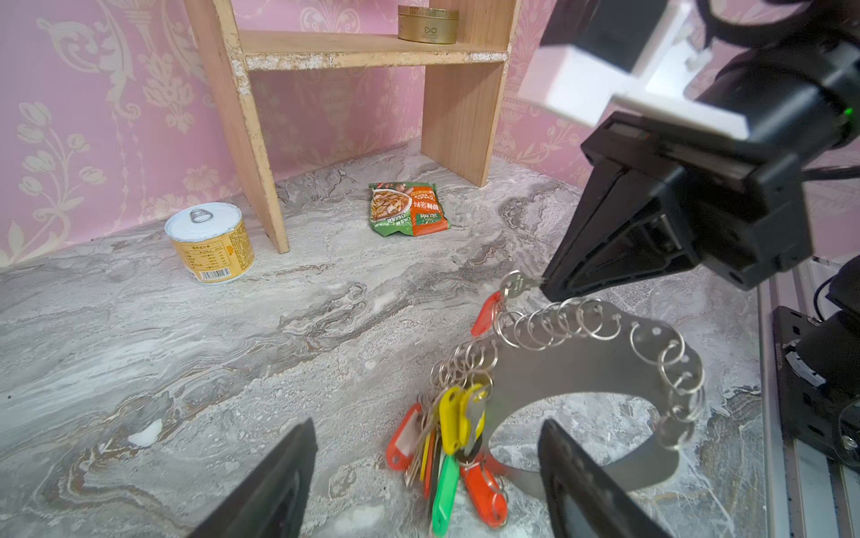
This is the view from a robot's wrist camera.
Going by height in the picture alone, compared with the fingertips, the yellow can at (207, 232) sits higher.
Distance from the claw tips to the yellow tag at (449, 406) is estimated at 115 millimetres.
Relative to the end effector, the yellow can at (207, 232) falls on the left.
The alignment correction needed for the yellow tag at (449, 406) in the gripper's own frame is 17 millimetres right and 82 millimetres down.
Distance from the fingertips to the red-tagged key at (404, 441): 165 millimetres.
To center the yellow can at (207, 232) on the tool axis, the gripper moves 235 millimetres left and 31 millimetres down.
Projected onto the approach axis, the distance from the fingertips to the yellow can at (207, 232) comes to 251 millimetres.
